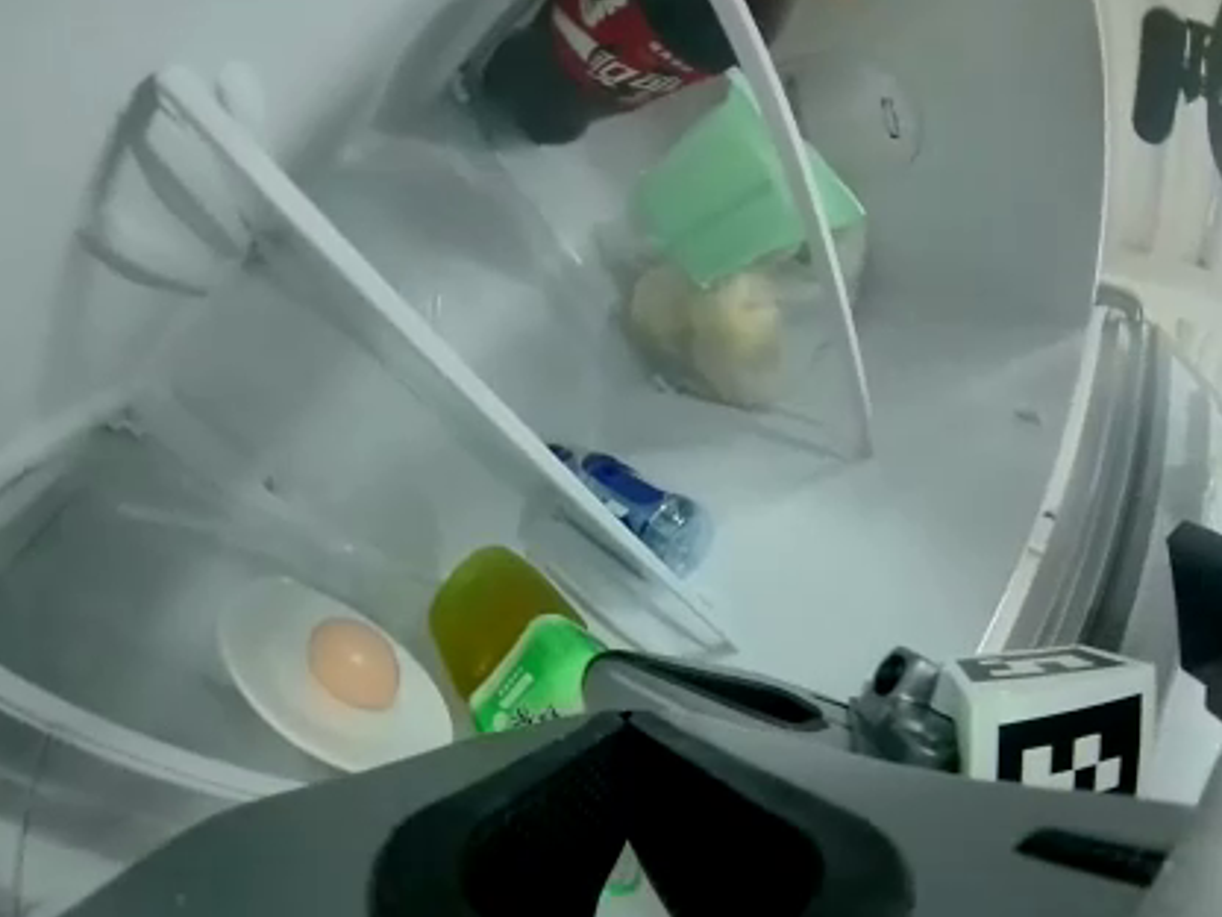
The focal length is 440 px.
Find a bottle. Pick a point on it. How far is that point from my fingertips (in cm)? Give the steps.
Where the fingertips would meet: at (657, 703), depth ≈ 11.0 cm
Bottle: at (665, 521), depth ≈ 35.2 cm
Forward = object depth − fingertip depth = 35.2 − 11.0 = 24.2 cm
Right of the fingertips ≈ 2.3 cm
Down from the fingertips ≈ -3.6 cm
Total distance = √(forward² + right² + down²) = √(24.2² + 2.3² + (-3.6)²) = 24.6 cm
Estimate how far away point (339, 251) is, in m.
0.10
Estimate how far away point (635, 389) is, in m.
0.53
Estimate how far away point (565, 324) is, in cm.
43.8
